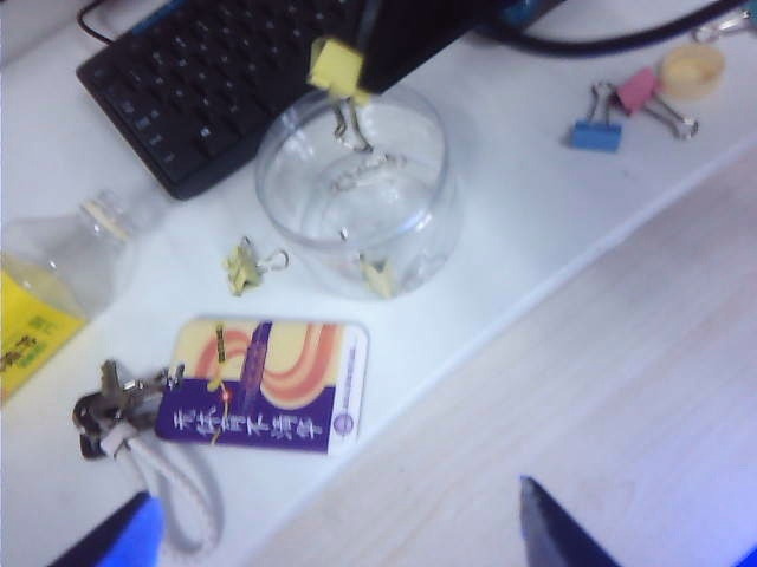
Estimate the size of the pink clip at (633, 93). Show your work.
Real size ≈ 2.6 cm
Endpoints: (621, 103), (656, 76)
Size in pixels = √((656 - 621)² + (103 - 76)²) = 44 px
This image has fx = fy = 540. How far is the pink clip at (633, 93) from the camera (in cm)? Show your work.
Distance from the camera = focal length × real size / size in pixels = 540 × 2.6 / 44 = 31.9 cm
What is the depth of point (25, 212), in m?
0.38
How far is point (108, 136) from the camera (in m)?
0.40
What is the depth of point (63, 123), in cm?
41.1
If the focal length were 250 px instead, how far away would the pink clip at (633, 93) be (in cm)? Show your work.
Distance from the camera = focal length × real size / size in pixels = 250 × 2.6 / 44 = 14.8 cm
